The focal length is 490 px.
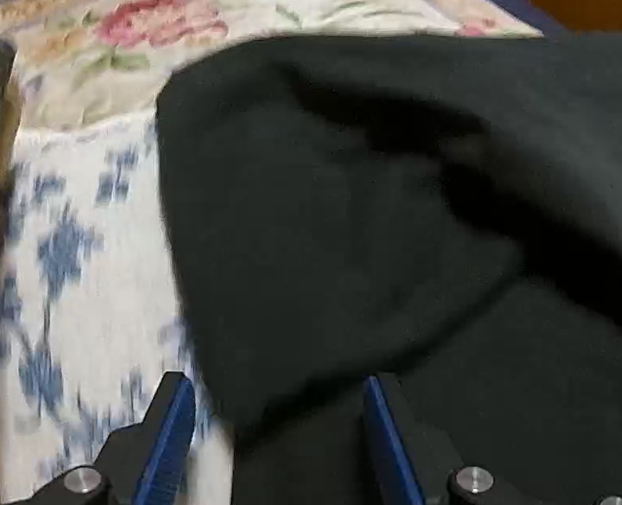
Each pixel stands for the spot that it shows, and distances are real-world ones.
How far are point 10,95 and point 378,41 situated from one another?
0.610 feet

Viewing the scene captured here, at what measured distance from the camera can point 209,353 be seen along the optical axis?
0.145m

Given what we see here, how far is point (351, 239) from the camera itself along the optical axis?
0.560 ft

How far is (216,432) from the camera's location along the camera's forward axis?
140 mm

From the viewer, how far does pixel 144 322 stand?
164mm

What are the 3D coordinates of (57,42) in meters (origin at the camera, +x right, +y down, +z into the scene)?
(-0.524, -0.445, 0.862)

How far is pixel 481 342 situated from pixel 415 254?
3.8 cm

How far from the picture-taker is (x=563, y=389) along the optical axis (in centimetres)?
14.4

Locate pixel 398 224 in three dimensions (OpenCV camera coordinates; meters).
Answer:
(0.032, -0.010, 0.175)

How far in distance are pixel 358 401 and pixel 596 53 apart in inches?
10.99

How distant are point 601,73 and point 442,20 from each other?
0.725m

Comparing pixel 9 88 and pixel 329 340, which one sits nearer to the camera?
pixel 329 340

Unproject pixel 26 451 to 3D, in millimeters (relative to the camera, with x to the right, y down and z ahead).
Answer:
(-92, 65, 131)

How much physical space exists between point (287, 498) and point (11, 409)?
9.9 cm

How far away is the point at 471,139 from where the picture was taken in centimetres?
17.9

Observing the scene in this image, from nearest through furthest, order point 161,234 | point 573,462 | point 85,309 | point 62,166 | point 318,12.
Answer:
point 573,462 → point 85,309 → point 161,234 → point 62,166 → point 318,12

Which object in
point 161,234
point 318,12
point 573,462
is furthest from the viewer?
point 318,12

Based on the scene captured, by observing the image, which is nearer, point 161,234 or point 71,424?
point 71,424

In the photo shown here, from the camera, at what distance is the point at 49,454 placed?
0.431 ft

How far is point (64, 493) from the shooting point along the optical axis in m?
0.069

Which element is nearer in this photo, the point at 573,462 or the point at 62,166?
the point at 573,462

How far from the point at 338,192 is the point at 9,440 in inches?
5.82

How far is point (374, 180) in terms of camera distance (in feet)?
0.614
